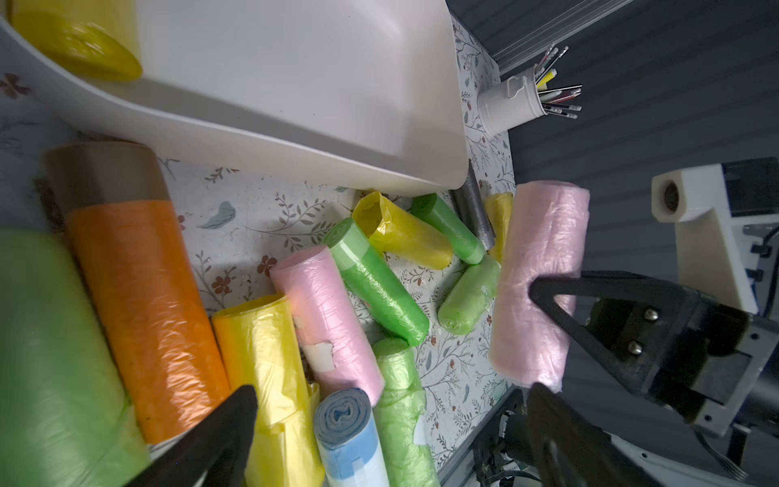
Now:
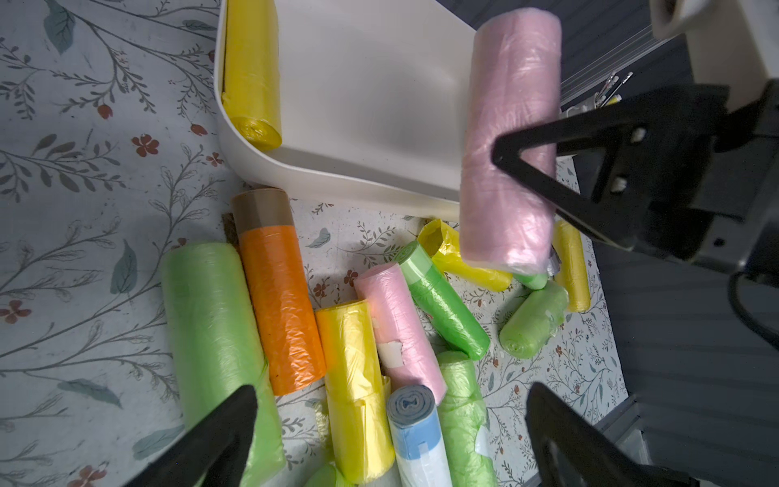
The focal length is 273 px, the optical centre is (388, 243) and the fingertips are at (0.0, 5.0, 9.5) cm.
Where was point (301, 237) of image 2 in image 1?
[188, 214]
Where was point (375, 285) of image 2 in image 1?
[297, 277]
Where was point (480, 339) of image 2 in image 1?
[421, 323]
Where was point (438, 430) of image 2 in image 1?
[375, 437]
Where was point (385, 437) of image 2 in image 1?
[312, 458]
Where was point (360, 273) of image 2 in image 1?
[279, 260]
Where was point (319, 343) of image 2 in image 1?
[219, 360]
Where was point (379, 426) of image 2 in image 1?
[304, 448]
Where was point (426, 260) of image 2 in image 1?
[362, 242]
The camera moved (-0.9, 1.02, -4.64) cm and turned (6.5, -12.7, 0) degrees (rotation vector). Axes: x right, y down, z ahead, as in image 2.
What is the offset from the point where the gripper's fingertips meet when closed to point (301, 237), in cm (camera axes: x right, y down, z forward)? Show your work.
In image 1: (188, 214)
Lens distortion: small
Without the rotation = (188, 214) rotated by (-6.5, 12.7, 0) degrees = (270, 247)
Disparity in x = 270 − 301 = -31 px
Pixels from centre = 270 − 388 = -118 px
Depth = (focal length × move right − pixels from centre × move ahead) / disparity = (273 × (-0.9) − (-118) × (-4.64)) / (-31) = (-245.7 − 547.52) / (-31) = -793.22 / (-31) = 25.6 cm
Right of the camera = (x − centre x) × depth / focal length = (301 − 388) × 25.6 / 273 = -8.2 cm
Down from the camera = (y − centre y) × depth / focal length = (237 − 243) × 25.6 / 273 = -0.6 cm
From the fingertips = (right, down, depth) − fingertips = (-8.2, -0.6, 25.6) − (0.0, 5.0, 9.5) = (-8.2, -5.6, 16.1) cm
Would the fingertips close on that exact spot? no
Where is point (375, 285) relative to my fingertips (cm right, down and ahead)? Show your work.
In image 1: (297, 277)
Lens distortion: small
Without the rotation = (297, 277) rotated by (-6.5, 12.7, 0) degrees = (359, 307)
Disparity in y = 307 − 285 = 22 px
Pixels from centre = 307 − 243 = 64 px
Depth = (focal length × move down − pixels from centre × move ahead) / disparity = (273 × 1.02 − 64 × (-4.64)) / 22 = (278.46 − (-296.96)) / 22 = 575.42 / 22 = 26.2 cm
Right of the camera ≈ -1.3 cm
Down from the camera ≈ 3.7 cm
From the fingertips = (right, down, depth) − fingertips = (-1.3, 3.7, 26.2) − (0.0, 5.0, 9.5) = (-1.3, -1.3, 16.7) cm
Would the fingertips close on that exact spot? no
